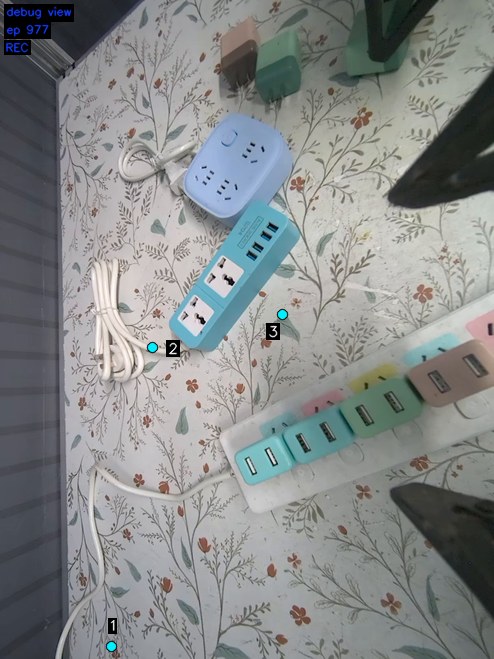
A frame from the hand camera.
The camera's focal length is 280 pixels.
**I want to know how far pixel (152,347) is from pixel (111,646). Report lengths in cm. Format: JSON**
{"estimate_cm": 37.8}

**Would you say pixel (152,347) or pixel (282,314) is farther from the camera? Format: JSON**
{"estimate": "pixel (152,347)"}

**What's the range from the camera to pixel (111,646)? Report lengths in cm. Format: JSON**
{"estimate_cm": 32.3}

